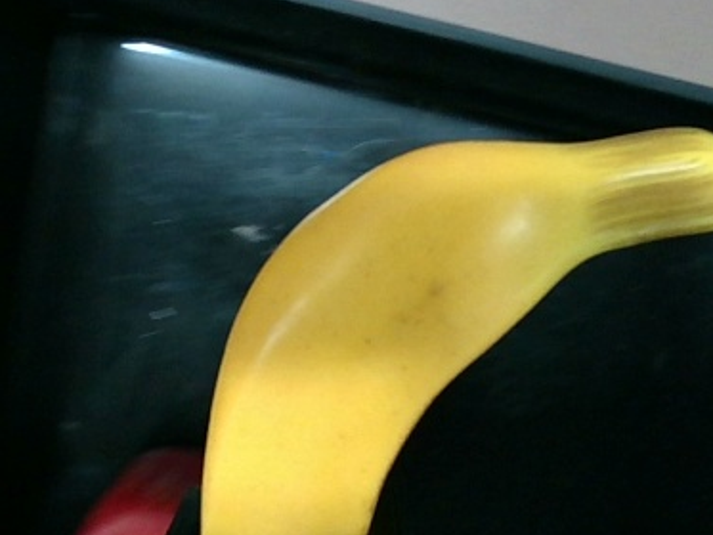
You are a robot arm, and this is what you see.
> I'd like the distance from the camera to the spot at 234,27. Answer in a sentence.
The depth is 24.6 cm.
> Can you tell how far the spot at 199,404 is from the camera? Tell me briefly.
Roughly 29.9 cm.
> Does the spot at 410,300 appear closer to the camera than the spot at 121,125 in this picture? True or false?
True
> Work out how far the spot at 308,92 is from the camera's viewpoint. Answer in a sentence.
The camera is 27.5 cm from the spot at 308,92.
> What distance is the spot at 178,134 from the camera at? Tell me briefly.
Looks like 27.8 cm.
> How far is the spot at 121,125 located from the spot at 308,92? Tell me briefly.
Somewhere around 7.2 cm.
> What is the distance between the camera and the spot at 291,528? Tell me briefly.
Close to 12.5 cm.
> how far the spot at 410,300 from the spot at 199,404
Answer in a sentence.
The distance is about 20.2 cm.
